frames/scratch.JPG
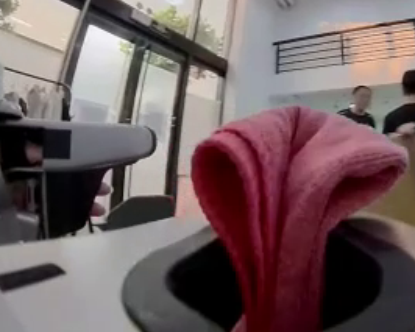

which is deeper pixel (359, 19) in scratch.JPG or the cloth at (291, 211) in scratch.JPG I think pixel (359, 19) in scratch.JPG.
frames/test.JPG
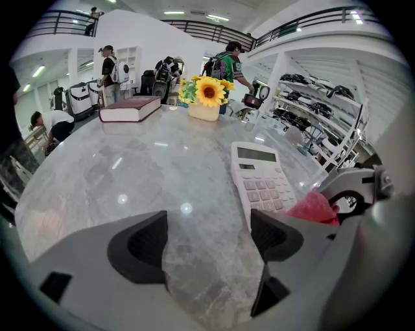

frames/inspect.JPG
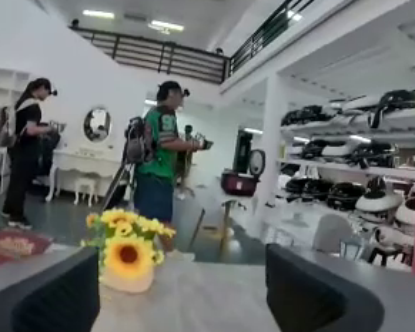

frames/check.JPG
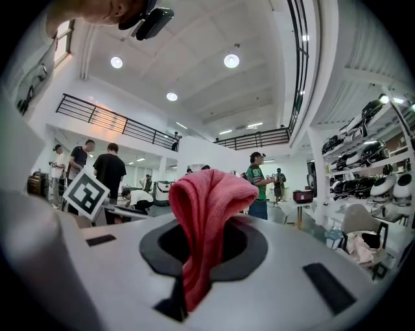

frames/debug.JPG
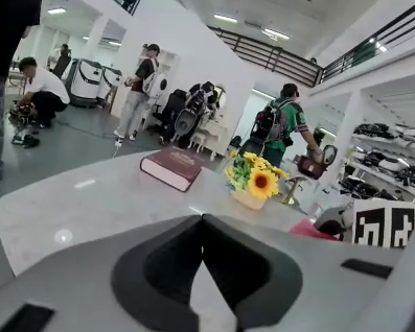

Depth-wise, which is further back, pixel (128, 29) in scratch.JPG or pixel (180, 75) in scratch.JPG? That would be pixel (180, 75) in scratch.JPG.
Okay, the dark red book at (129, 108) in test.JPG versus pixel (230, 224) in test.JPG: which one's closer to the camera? Pixel (230, 224) in test.JPG, it seems.
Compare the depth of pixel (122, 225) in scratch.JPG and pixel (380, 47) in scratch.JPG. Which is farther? My answer is pixel (380, 47) in scratch.JPG.
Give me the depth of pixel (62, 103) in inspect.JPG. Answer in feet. About 9.3 feet.
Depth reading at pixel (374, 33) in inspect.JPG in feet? That's 5.1 feet.
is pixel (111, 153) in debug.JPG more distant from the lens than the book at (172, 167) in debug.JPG yes
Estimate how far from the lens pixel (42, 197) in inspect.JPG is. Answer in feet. About 8.7 feet.
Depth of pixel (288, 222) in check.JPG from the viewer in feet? That's 4.6 feet.
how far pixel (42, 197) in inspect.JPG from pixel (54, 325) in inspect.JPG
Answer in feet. Roughly 11.6 feet.
